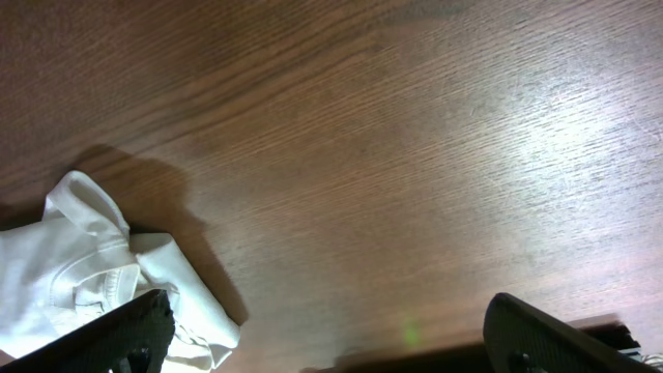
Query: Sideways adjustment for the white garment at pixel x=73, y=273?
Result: From here, 19.8cm left.
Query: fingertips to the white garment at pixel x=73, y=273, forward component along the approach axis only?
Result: 13.3cm or so.
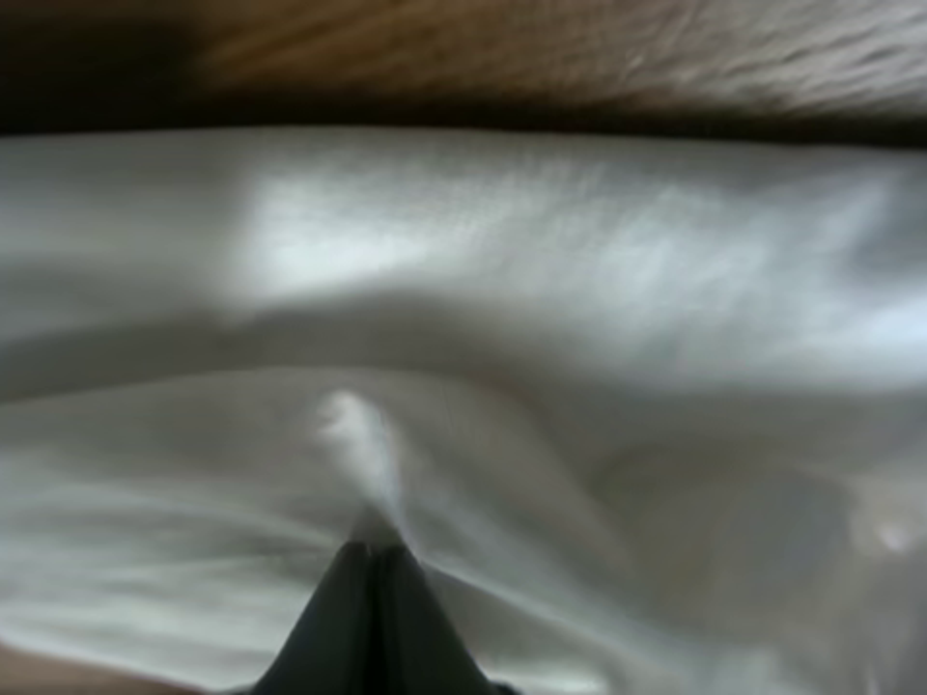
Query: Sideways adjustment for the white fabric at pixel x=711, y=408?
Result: From here, 5.9cm right.
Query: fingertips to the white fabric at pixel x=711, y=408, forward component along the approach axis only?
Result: 2.2cm or so.
